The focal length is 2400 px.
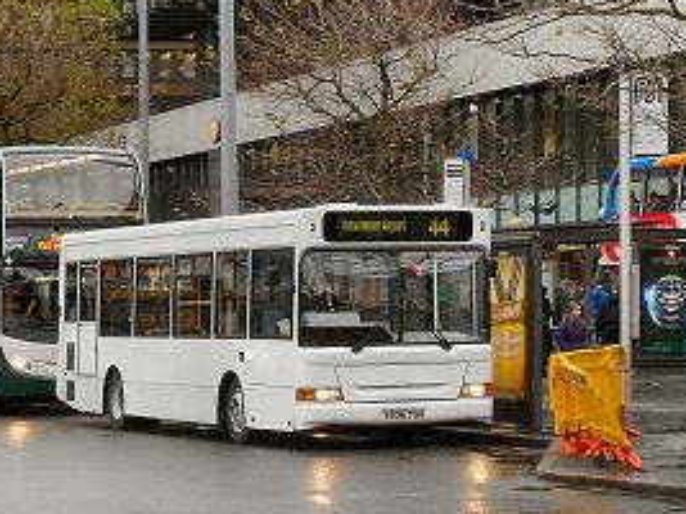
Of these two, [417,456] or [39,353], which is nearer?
[417,456]

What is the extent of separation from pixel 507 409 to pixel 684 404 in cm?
437

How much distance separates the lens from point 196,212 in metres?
76.5

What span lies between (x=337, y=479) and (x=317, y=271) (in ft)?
15.7

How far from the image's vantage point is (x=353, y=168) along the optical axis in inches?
1904

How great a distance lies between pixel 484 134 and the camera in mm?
56770

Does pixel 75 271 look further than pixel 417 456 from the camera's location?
Yes

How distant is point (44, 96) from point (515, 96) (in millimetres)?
12920

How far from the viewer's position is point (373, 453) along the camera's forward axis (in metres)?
27.1

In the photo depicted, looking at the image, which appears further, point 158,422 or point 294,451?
point 158,422

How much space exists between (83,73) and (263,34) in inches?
418

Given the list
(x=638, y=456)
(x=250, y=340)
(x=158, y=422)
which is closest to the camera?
(x=638, y=456)

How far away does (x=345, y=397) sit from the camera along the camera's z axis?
88.0ft

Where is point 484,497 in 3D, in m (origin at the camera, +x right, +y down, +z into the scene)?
(1.20, 2.04, 20.47)

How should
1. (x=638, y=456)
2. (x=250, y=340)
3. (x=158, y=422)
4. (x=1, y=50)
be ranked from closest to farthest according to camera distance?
(x=638, y=456) → (x=250, y=340) → (x=158, y=422) → (x=1, y=50)

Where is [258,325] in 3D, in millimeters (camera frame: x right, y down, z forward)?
(-989, 793, 28037)

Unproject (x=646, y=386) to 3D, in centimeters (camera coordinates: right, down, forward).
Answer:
(486, 208, 3866)

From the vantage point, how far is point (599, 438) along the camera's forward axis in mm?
23024

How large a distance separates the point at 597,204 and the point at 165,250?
25091mm

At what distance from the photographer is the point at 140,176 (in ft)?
126

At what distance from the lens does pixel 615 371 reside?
23197mm

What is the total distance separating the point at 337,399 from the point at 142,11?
23.7 m

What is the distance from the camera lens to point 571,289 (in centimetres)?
4656
